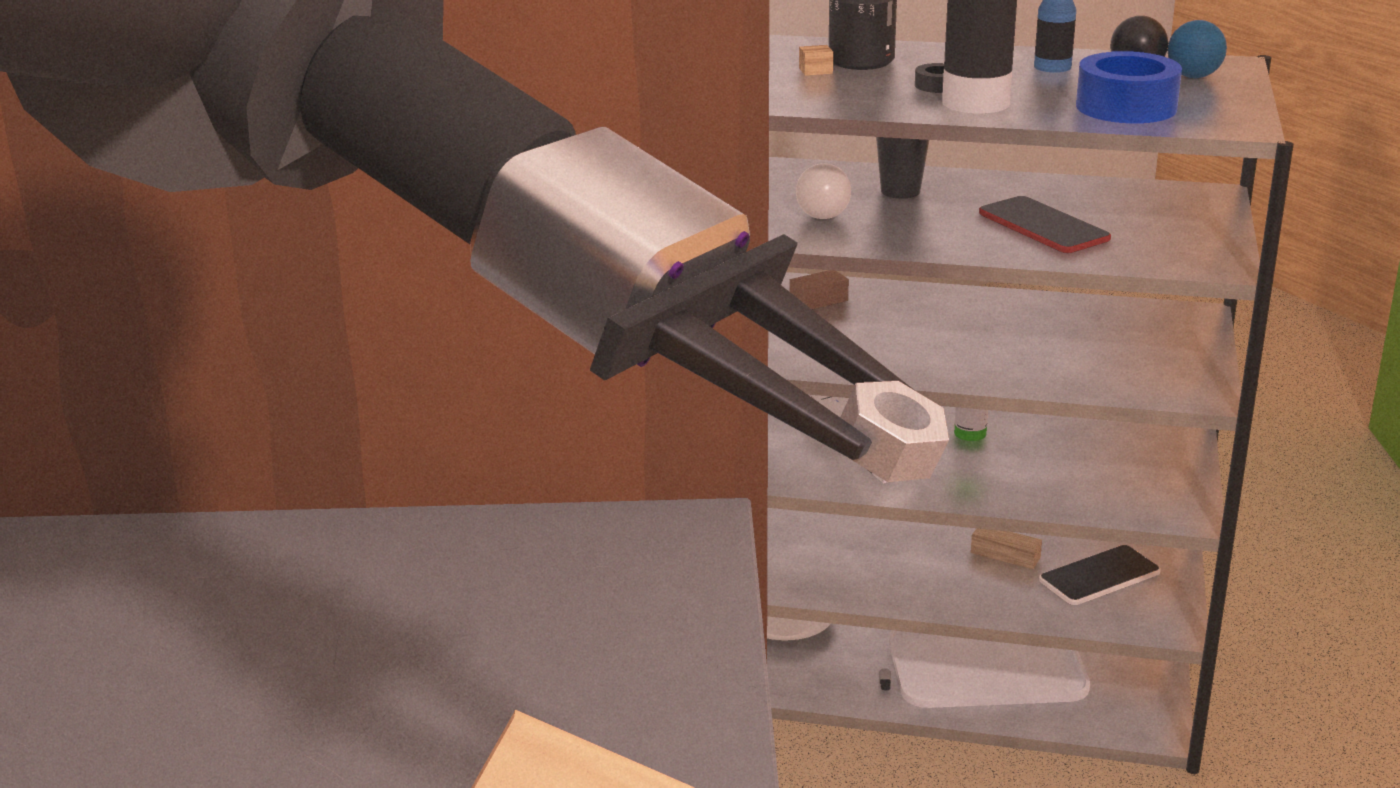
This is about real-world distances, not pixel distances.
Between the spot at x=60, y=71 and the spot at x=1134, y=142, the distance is 1.6 m.
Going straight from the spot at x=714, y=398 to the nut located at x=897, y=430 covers 0.5 m.
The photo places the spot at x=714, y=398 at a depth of 1.0 m.
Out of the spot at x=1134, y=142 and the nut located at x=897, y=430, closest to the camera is the nut located at x=897, y=430.
